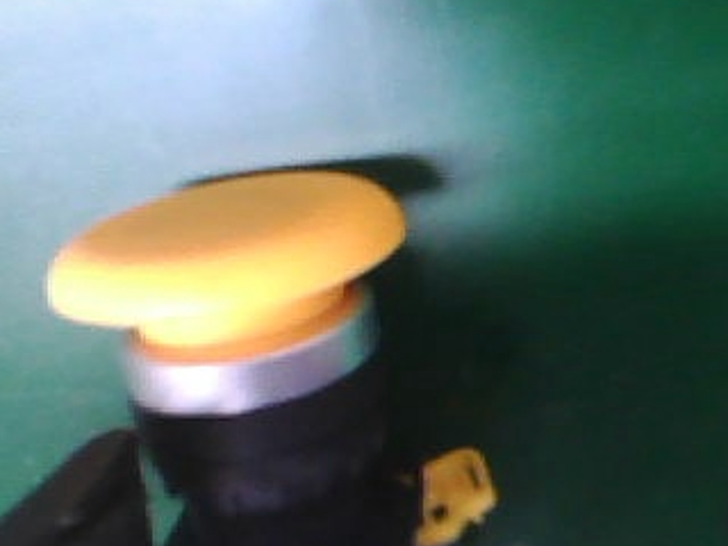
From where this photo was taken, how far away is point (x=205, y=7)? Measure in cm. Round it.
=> 14 cm.
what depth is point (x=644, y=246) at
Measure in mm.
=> 144 mm.
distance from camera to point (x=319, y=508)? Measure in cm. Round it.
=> 13 cm.
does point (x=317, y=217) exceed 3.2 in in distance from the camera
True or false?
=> True.
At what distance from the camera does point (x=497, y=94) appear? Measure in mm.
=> 140 mm.
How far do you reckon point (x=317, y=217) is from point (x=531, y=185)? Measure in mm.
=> 32 mm.
